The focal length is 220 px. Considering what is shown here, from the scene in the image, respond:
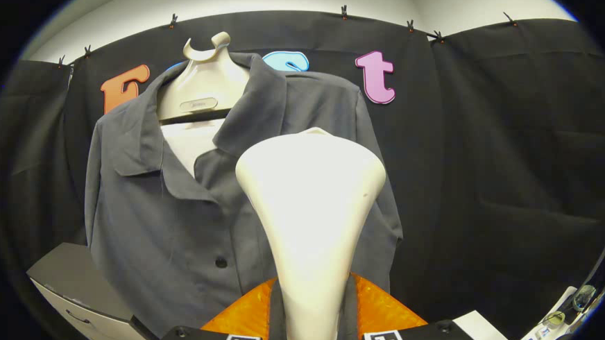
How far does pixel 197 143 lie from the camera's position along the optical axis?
249 mm

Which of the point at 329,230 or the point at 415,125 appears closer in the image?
the point at 329,230

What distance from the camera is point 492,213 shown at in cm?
71.3

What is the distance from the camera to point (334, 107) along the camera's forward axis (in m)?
0.281

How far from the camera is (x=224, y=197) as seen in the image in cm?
24.9

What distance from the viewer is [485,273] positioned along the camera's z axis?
2.287 feet

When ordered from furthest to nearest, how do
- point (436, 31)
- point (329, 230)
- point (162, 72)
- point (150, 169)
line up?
1. point (436, 31)
2. point (162, 72)
3. point (150, 169)
4. point (329, 230)

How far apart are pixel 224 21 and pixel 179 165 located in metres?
0.993

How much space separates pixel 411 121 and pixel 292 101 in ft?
2.871

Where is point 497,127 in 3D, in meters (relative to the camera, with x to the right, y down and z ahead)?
(0.856, -0.234, 0.684)

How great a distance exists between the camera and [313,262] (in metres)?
0.118

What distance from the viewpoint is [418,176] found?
3.204ft

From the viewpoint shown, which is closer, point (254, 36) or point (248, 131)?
point (248, 131)

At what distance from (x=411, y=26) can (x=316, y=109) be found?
1271 millimetres

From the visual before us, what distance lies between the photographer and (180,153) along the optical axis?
0.799ft

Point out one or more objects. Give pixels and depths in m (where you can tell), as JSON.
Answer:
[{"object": "pale hanger stand", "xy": [202, 81]}, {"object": "grey cabinet", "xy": [84, 304]}, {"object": "shirt", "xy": [175, 218], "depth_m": 0.239}, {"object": "dark button", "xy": [220, 263], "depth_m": 0.242}]

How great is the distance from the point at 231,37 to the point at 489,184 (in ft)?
4.554

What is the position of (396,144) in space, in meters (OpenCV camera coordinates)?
(0.424, -0.136, 0.946)
